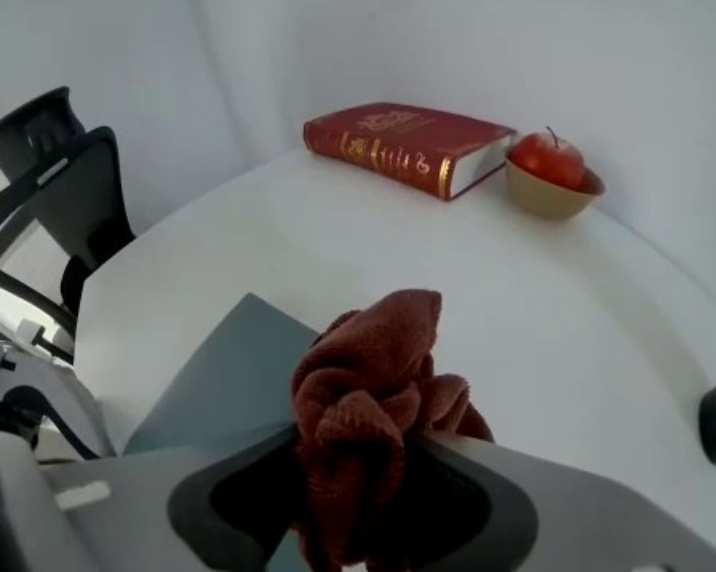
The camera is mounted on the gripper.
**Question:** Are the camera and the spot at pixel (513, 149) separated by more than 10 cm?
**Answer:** yes

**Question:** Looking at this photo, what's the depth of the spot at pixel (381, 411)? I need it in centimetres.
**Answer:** 8.8 cm

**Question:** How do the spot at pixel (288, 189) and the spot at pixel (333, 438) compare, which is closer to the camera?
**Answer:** the spot at pixel (333, 438)

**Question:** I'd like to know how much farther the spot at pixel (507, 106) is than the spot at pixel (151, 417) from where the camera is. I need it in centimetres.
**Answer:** 15.0 cm

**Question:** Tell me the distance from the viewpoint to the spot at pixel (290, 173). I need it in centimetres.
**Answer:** 34.9 cm

